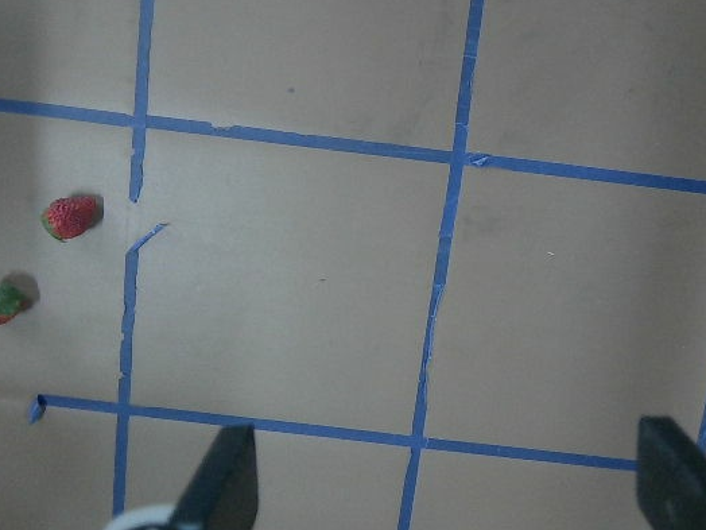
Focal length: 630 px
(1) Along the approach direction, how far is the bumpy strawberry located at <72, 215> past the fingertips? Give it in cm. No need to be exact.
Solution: 31
